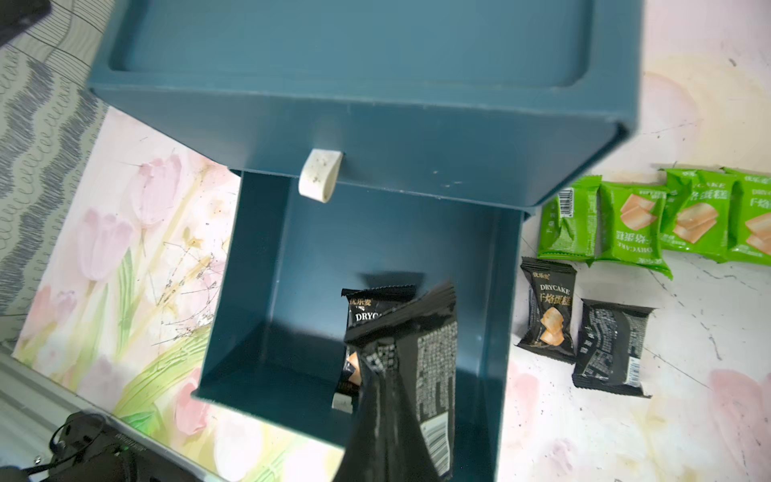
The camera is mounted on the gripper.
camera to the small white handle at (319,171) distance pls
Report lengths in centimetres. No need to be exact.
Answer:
11 cm.
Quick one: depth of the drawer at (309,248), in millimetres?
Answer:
232 mm.
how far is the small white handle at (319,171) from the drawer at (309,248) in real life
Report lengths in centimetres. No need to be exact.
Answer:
13 cm.
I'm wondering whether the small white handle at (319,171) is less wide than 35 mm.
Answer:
Yes.
